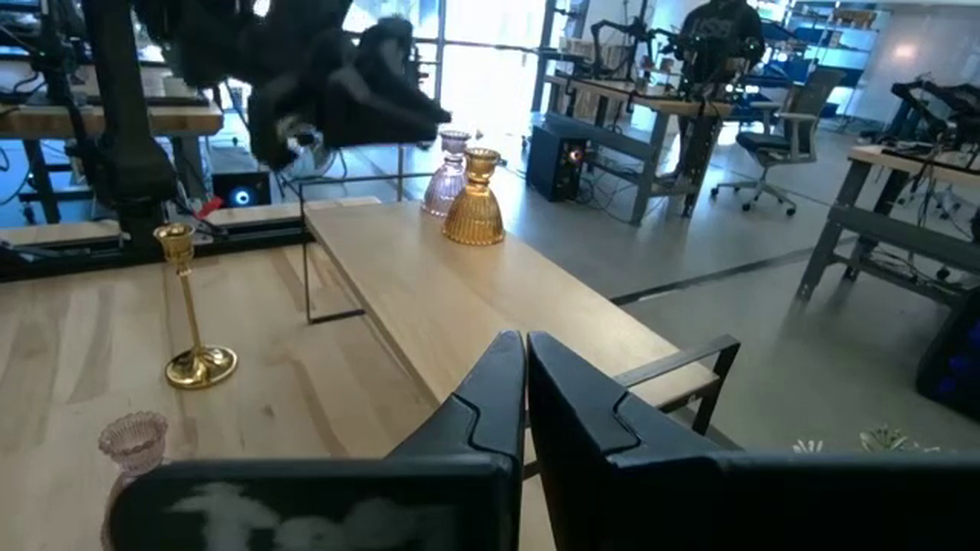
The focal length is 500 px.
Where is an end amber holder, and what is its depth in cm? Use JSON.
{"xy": [475, 221], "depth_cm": 53.0}
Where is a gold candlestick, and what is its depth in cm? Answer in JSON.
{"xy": [202, 366], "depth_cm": 50.5}
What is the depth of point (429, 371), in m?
0.33
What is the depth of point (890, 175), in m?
2.69
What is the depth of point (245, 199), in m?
2.30
